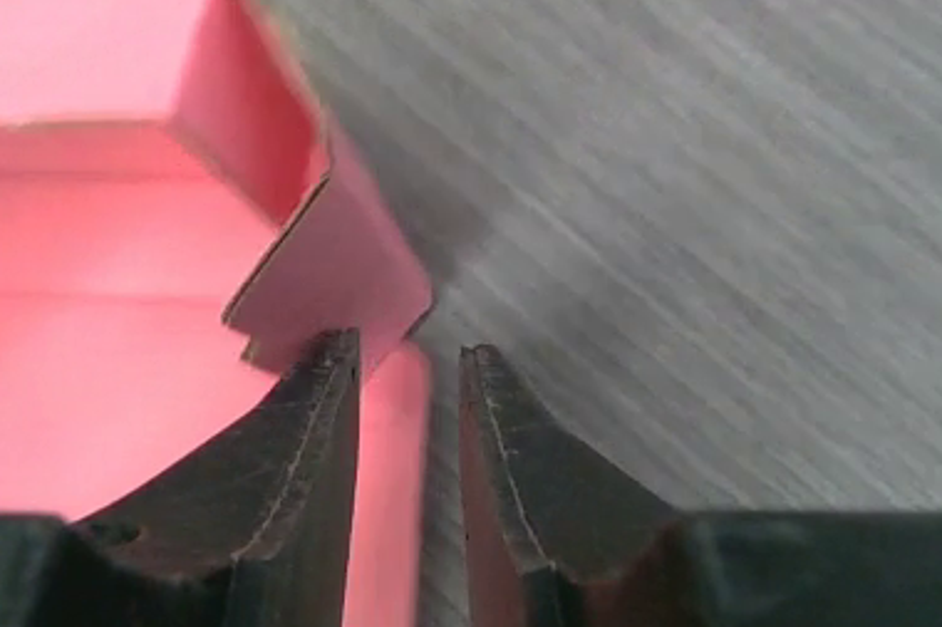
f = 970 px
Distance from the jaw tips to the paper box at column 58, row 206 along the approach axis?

The along-axis distance from the fingertips to the paper box at column 58, row 206 works out to 5 cm.

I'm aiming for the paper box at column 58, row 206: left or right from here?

Relative to the gripper, the paper box at column 58, row 206 is on the left.

